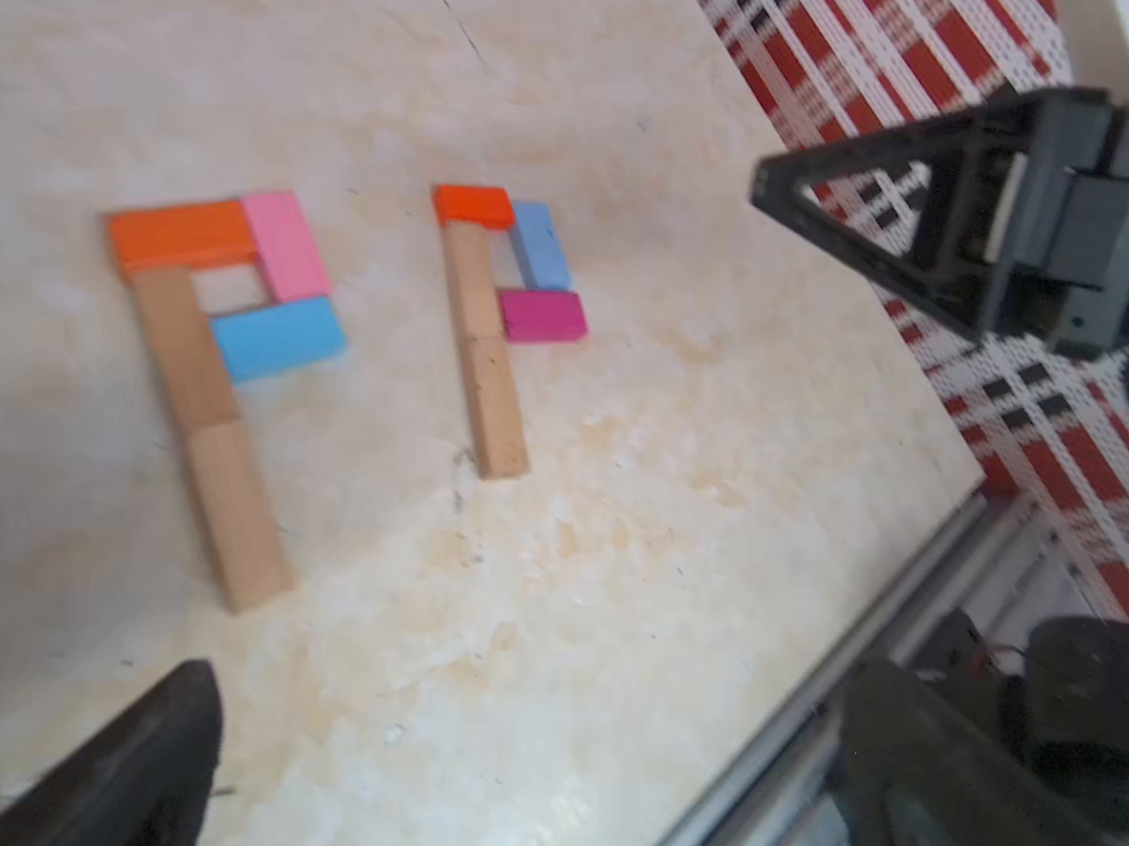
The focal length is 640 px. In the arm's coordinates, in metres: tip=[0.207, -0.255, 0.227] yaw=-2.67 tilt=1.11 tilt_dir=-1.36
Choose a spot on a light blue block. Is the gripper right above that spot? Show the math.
Light blue block: at (282, 336)
Going straight down, the gripper lands at: (280, 748)
Error right in the picture ≈ -0.035 m
Error up in the picture ≈ 0.159 m
Picture right, in the arm's axes = (cos(yaw), sin(yaw)) = (cos(-2.67), sin(-2.67)) = (-0.891, -0.454)
Picture up, in the arm's axes = (-sin(yaw), cos(yaw)) = (0.454, -0.891)
Move = error right * picture right + error up * picture up = -0.035 * (-0.891, -0.454) + 0.159 * (0.454, -0.891) = (0.103, -0.126) m
Target = tip + move = (0.207, -0.255) + (0.103, -0.126) = (0.310, -0.381) m
Length of the move = sqrt(0.103^2 + (-0.126)^2) = 0.163 m
Lined up (within 0.02 m)? 0.163 >= 0.02, so no
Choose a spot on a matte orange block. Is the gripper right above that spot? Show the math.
Matte orange block: at (187, 234)
Going straight down, the gripper lands at: (280, 748)
Error right in the picture ≈ -0.088 m
Error up in the picture ≈ 0.197 m
Picture right, in the arm's axes = (cos(yaw), sin(yaw)) = (cos(-2.67), sin(-2.67)) = (-0.891, -0.454)
Picture up, in the arm's axes = (-sin(yaw), cos(yaw)) = (0.454, -0.891)
Move = error right * picture right + error up * picture up = -0.088 * (-0.891, -0.454) + 0.197 * (0.454, -0.891) = (0.168, -0.136) m
Target = tip + move = (0.207, -0.255) + (0.168, -0.136) = (0.375, -0.391) m
Length of the move = sqrt(0.168^2 + (-0.136)^2) = 0.216 m
Lined up (within 0.02 m)? 0.216 >= 0.02, so no
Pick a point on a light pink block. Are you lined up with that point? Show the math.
Light pink block: at (295, 274)
Going straight down, the gripper lands at: (280, 748)
Error right in the picture ≈ -0.036 m (measured in the arm's xy plane; from this camera angle, the point appears right of the landing spot)
Error up in the picture ≈ 0.195 m
Picture right, in the arm's axes = (cos(yaw), sin(yaw)) = (cos(-2.67), sin(-2.67)) = (-0.891, -0.454)
Picture up, in the arm's axes = (-sin(yaw), cos(yaw)) = (0.454, -0.891)
Move = error right * picture right + error up * picture up = -0.036 * (-0.891, -0.454) + 0.195 * (0.454, -0.891) = (0.121, -0.157) m
Target = tip + move = (0.207, -0.255) + (0.121, -0.157) = (0.328, -0.412) m
Length of the move = sqrt(0.121^2 + (-0.157)^2) = 0.198 m
Lined up (within 0.02 m)? 0.198 >= 0.02, so no
